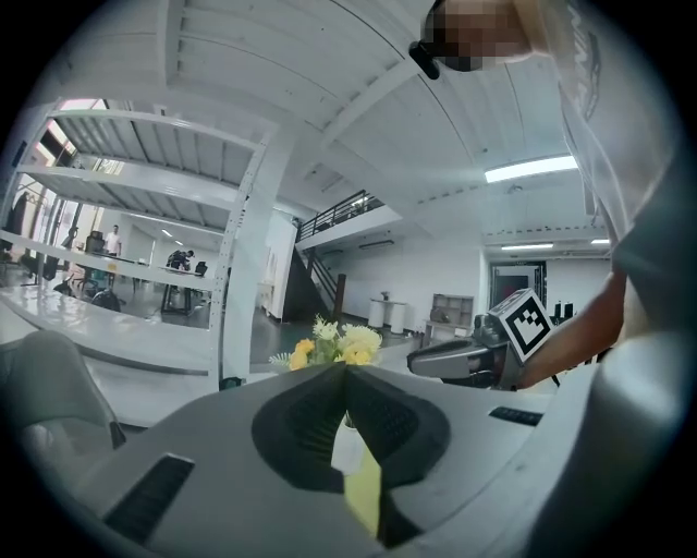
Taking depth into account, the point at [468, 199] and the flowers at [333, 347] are 3.3 m apart.
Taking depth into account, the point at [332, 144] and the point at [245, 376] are 2.7 m apart.
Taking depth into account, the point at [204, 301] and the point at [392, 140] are 5.4 m apart.
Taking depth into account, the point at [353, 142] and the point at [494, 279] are 6.2 m apart.
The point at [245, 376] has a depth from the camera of 1.1 m.
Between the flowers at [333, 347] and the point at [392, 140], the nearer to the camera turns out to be the flowers at [333, 347].
